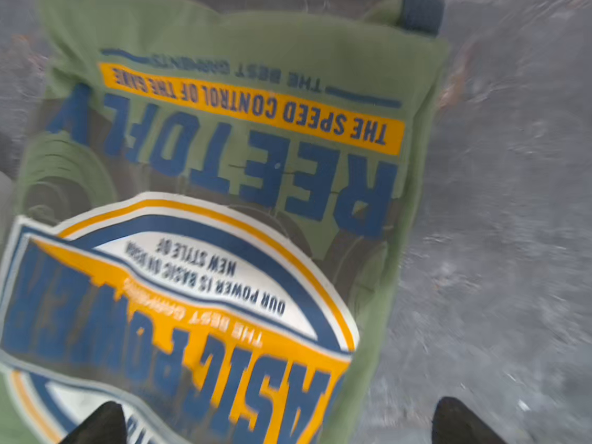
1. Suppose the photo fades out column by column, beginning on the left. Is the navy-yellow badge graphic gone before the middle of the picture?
yes
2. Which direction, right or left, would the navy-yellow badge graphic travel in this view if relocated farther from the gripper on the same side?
left
